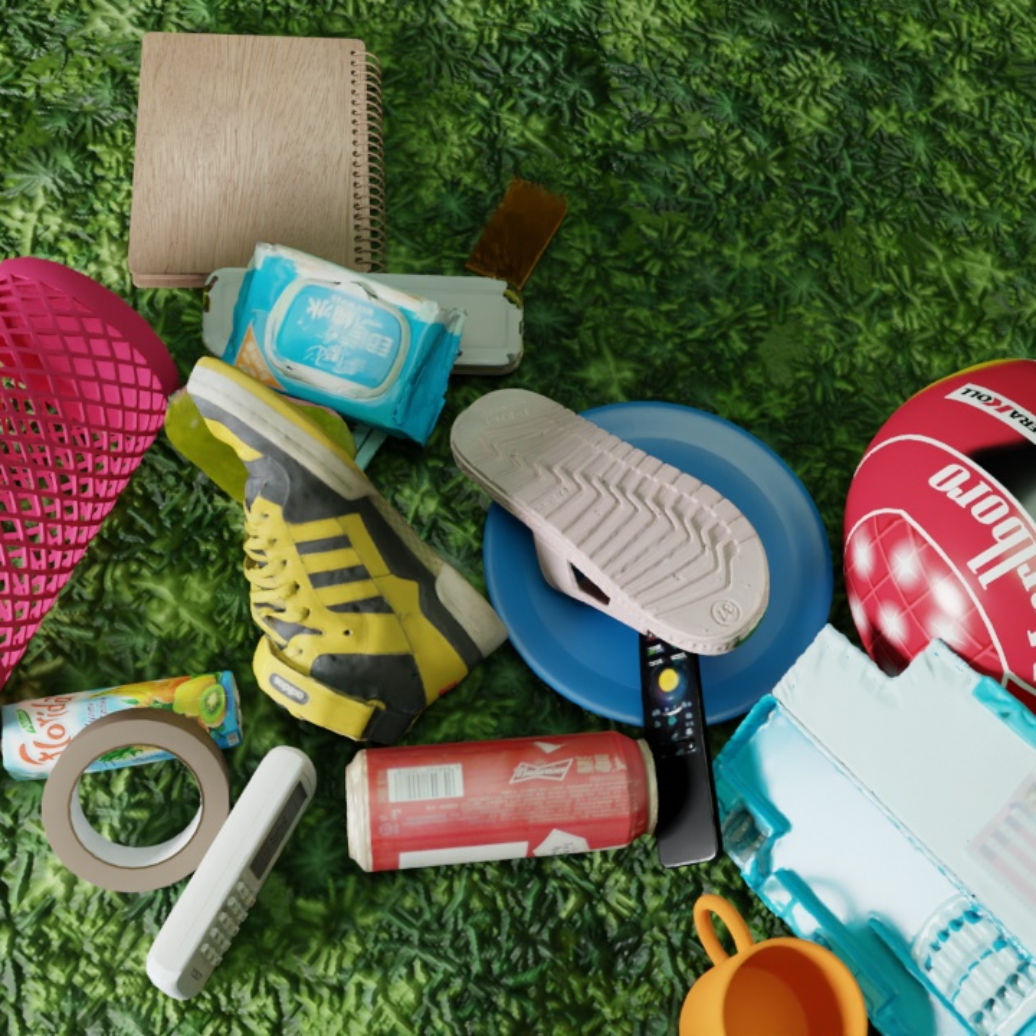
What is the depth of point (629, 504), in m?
0.769
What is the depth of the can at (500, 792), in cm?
74.3
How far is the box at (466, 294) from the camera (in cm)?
87.8
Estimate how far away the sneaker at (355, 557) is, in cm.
73.1
